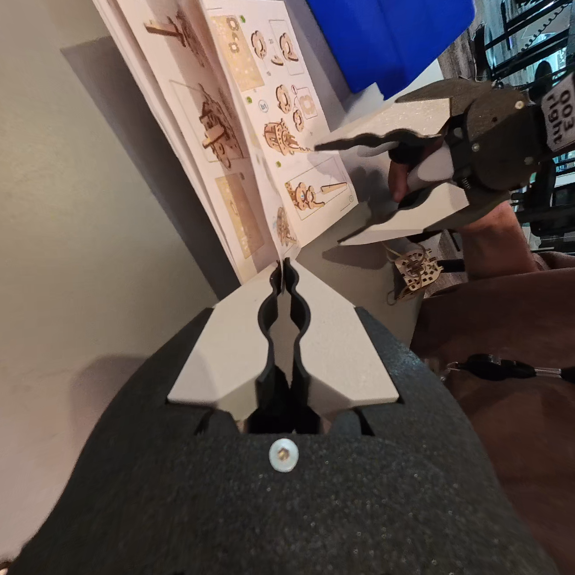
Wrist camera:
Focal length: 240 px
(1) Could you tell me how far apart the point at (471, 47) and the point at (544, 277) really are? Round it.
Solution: Around 350 centimeters, point to point.
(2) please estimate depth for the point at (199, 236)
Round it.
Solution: That's 15 centimeters.
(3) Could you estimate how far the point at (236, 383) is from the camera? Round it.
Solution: Roughly 7 centimeters.
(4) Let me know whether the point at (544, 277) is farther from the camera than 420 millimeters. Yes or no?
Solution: No.
